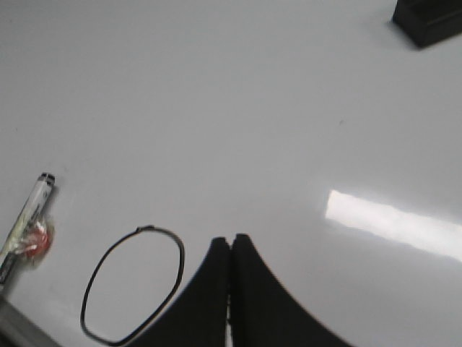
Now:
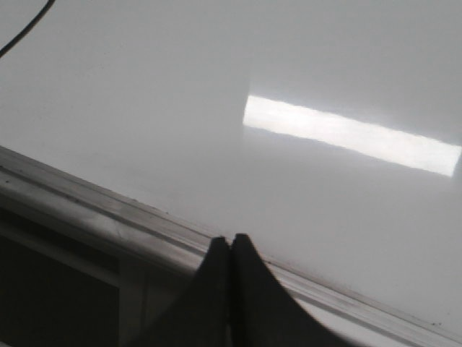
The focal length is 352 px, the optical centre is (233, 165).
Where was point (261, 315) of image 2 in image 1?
on the gripper
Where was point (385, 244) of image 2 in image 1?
out of view
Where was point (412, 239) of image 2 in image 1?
out of view
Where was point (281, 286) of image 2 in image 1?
on the gripper
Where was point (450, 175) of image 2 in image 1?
out of view
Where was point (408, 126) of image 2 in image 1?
out of view
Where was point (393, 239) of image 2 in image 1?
out of view
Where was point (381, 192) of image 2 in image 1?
out of view
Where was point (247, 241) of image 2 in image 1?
on the gripper
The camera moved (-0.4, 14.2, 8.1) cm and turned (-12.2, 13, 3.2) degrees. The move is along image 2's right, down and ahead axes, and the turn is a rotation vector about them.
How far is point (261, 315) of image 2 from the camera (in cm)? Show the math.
In image 1: it moves with the camera, so can't triangulate
Depth ~ 7.0 cm
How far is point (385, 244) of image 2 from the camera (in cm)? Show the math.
In image 1: out of view, so can't triangulate
Depth ~ 17.1 cm
